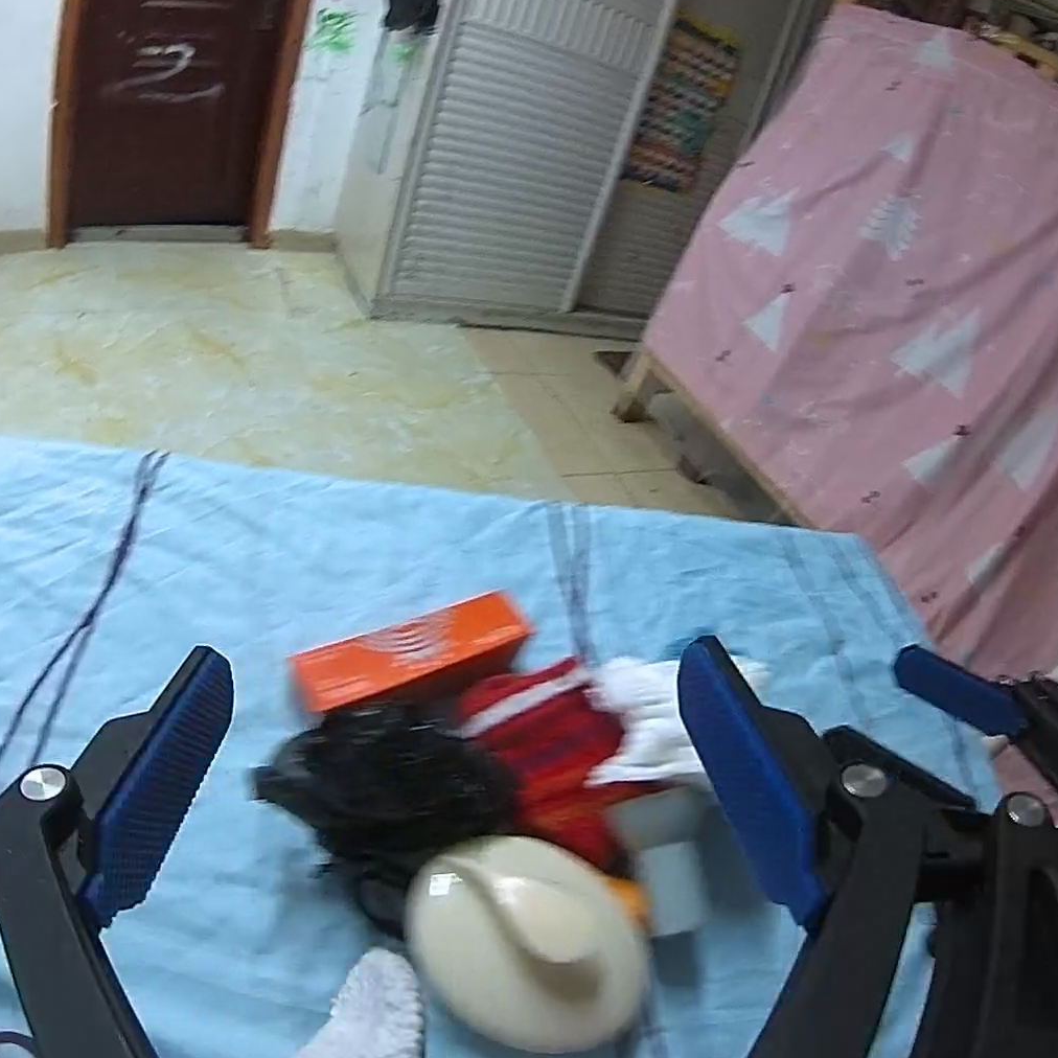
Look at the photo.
Query: I'm wondering whether the orange box is less wide than 0.5 inches.
Result: no
